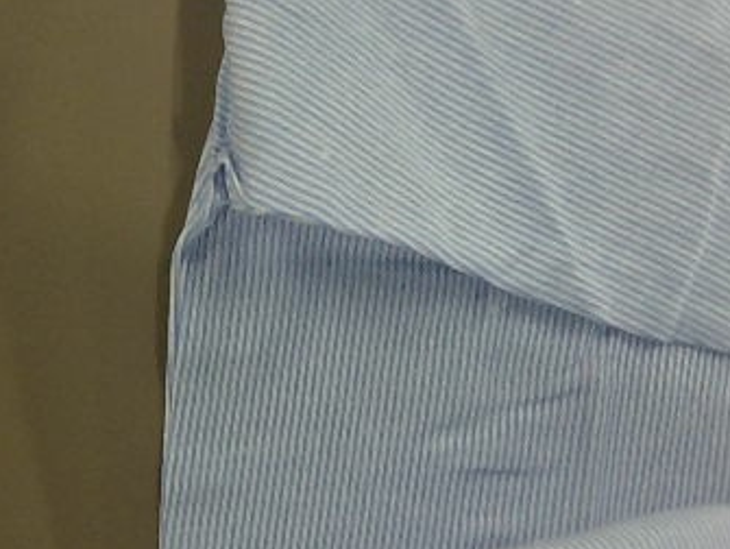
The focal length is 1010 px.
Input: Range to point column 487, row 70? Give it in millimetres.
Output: It's about 307 mm away.
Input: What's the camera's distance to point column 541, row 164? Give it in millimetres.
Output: I'd estimate 315 mm.
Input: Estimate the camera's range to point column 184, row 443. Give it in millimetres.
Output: Roughly 297 mm.
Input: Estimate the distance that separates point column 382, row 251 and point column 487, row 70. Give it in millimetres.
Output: I get 63 mm.
